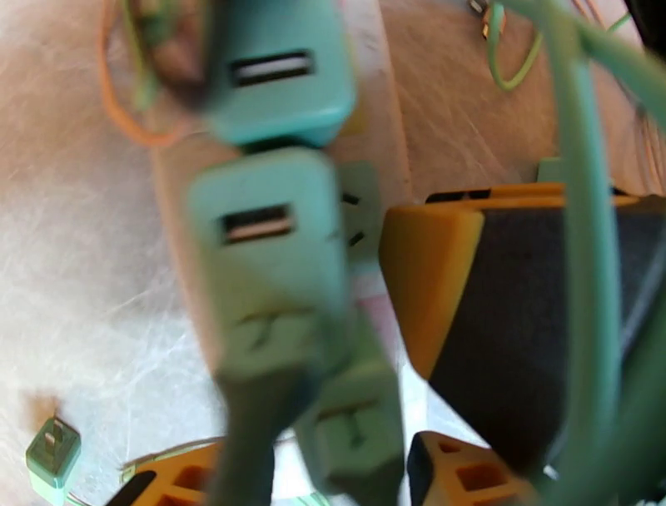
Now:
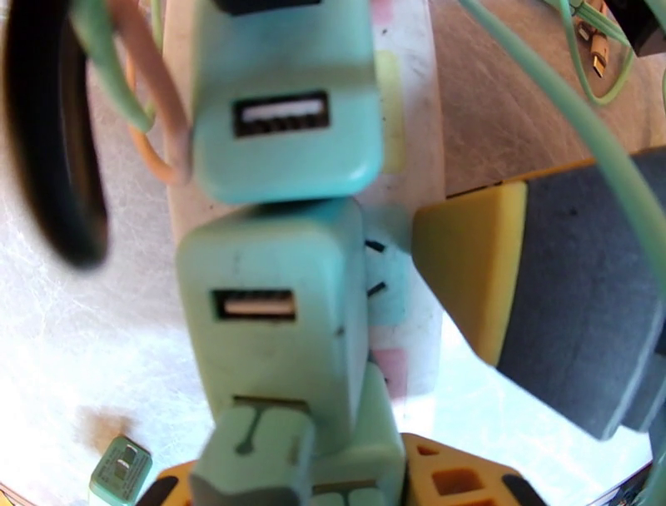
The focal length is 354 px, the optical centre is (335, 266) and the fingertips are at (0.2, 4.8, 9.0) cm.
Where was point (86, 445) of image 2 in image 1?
[28, 430]
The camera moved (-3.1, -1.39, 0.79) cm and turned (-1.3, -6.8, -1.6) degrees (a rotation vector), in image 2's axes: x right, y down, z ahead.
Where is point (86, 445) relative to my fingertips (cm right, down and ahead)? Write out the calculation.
Match in image 1: (28, 430)
Lens distortion: too large to triangulate
Depth by eye ≈ 15.6 cm
Right of the camera ≈ -16.2 cm
Down from the camera ≈ 11.6 cm
Offset = (right, down, depth) - fingertips = (-16.2, 11.6, 15.6) - (0.2, 4.8, 9.0) = (-16.4, 6.8, 6.6) cm
Between the fingers? no
